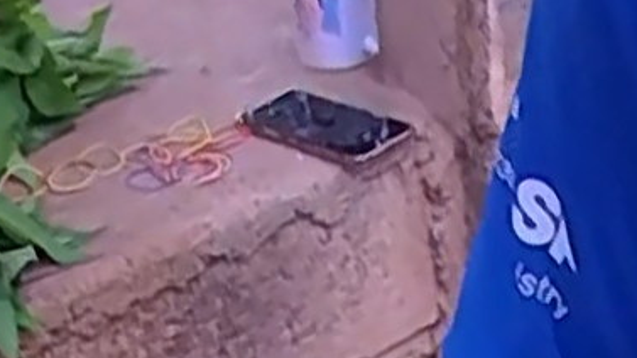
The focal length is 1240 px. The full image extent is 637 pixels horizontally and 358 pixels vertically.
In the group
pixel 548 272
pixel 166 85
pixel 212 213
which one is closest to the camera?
pixel 548 272

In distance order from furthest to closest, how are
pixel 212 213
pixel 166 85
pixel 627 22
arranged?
pixel 166 85 → pixel 212 213 → pixel 627 22

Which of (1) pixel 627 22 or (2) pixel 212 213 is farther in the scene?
(2) pixel 212 213

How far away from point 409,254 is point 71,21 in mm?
560

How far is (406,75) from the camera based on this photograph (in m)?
1.117

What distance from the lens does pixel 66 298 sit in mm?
921

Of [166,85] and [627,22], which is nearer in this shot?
[627,22]

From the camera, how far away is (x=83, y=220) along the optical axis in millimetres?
1027

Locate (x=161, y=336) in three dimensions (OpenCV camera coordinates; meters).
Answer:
(-0.126, 0.127, 1.000)

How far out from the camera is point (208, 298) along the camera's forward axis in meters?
1.021

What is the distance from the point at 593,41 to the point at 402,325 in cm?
91.7

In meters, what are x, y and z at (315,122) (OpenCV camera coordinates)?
(-0.003, -0.056, 1.236)

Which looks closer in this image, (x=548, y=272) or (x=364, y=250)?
(x=548, y=272)

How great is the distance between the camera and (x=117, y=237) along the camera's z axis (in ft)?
3.247

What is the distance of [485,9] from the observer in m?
1.049

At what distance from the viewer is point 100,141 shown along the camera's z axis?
116.3 centimetres

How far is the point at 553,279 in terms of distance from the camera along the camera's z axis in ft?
1.129

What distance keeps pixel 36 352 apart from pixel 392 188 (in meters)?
0.360

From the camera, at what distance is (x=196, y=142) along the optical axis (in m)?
1.138

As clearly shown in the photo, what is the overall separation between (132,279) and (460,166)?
0.329 metres

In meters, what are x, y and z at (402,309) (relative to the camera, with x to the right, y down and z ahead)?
(0.081, 0.125, 1.182)

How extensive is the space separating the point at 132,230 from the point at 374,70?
0.330 meters

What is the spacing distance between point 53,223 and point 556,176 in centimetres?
72.9
